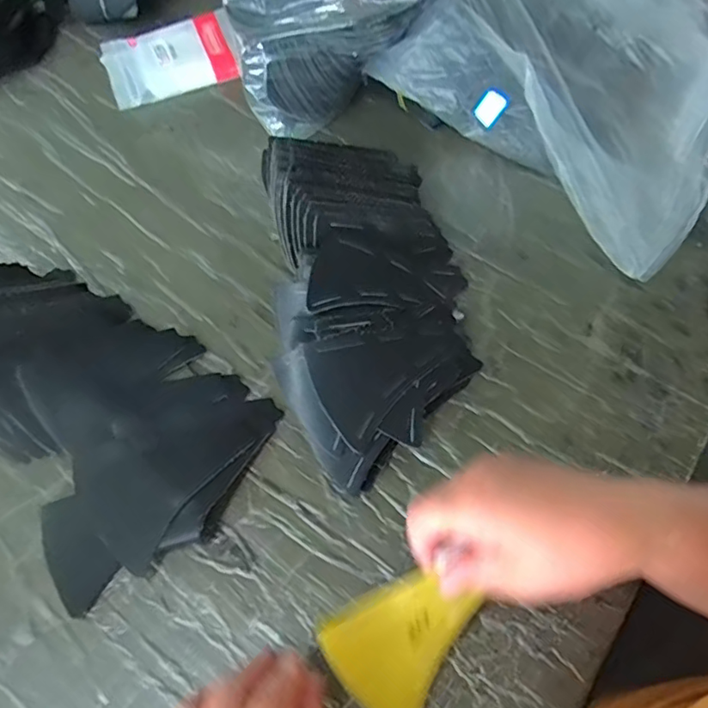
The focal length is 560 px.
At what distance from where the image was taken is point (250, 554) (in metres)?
0.389

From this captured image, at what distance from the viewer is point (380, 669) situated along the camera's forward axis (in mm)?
325

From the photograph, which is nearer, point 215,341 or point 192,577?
point 192,577

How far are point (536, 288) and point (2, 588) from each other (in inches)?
18.42

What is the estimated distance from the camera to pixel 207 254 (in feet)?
1.711

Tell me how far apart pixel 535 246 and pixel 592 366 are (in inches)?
5.07

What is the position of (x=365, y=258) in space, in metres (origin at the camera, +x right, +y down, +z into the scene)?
(0.010, -0.079, 0.460)

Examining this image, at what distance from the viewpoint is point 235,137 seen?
594 mm

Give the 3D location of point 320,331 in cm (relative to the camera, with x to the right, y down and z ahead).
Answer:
(-2.6, -1.8, 43.6)

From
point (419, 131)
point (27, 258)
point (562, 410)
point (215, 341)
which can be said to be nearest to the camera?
point (562, 410)

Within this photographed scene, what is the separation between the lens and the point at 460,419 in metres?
0.433

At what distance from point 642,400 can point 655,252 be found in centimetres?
12.1

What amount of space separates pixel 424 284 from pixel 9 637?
0.385m

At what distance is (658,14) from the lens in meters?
0.503

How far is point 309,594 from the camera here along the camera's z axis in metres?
0.373

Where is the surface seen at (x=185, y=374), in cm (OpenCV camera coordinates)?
(-13.8, 1.6, 45.6)

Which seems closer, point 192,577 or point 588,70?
point 192,577

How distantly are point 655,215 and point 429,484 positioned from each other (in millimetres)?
297

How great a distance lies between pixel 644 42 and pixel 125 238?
508 mm

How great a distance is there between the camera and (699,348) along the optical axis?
45.7 centimetres

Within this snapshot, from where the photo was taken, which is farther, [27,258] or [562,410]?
[27,258]

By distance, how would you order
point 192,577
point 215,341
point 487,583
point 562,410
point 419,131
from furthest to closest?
point 419,131 → point 215,341 → point 562,410 → point 192,577 → point 487,583

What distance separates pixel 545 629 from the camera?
357 mm
